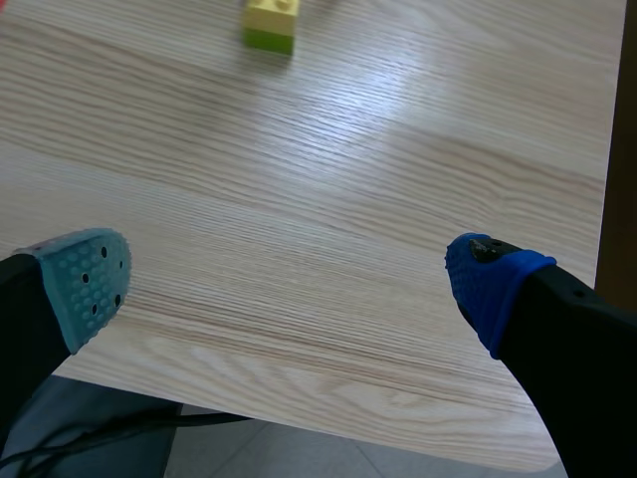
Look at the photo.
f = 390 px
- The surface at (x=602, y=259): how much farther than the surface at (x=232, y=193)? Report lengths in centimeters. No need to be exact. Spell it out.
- Five centimetres
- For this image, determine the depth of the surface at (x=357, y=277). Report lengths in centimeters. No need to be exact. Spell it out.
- Twenty-five centimetres
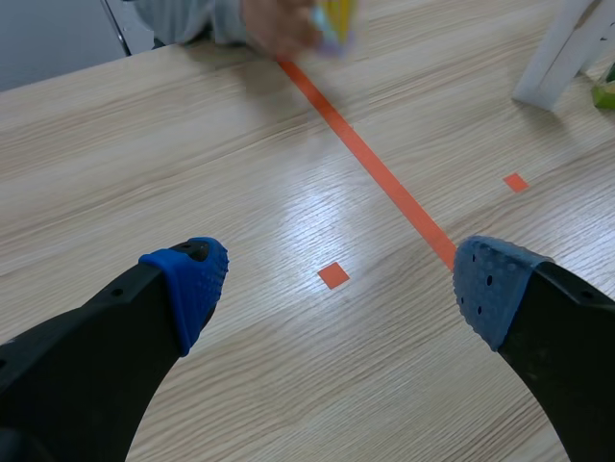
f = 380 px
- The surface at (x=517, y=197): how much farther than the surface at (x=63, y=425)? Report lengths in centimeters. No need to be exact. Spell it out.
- Thirty centimetres
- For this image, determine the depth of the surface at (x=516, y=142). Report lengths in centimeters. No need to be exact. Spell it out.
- Forty centimetres
